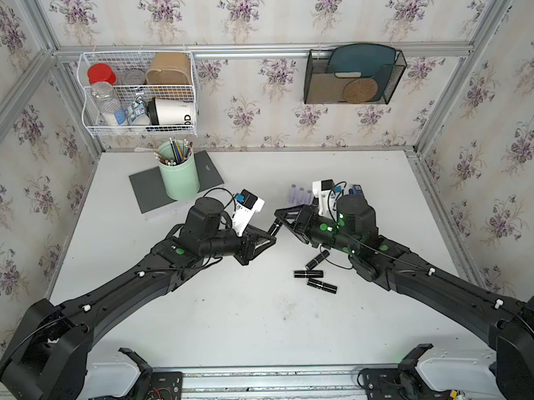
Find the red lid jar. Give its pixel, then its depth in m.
(97, 72), 0.926 m
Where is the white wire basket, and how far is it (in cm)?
(138, 93), 95.7 cm
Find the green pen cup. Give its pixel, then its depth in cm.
(178, 164), 92.0 cm
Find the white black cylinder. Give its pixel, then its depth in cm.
(162, 112), 94.0 cm
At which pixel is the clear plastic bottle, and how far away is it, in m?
(107, 106), 0.928 m
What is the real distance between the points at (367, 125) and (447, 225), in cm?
42.1
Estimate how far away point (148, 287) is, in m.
0.53
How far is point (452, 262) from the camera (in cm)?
95.1
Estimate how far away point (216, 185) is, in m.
1.08
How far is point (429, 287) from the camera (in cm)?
52.1
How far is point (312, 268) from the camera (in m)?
0.93
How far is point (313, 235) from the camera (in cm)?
70.6
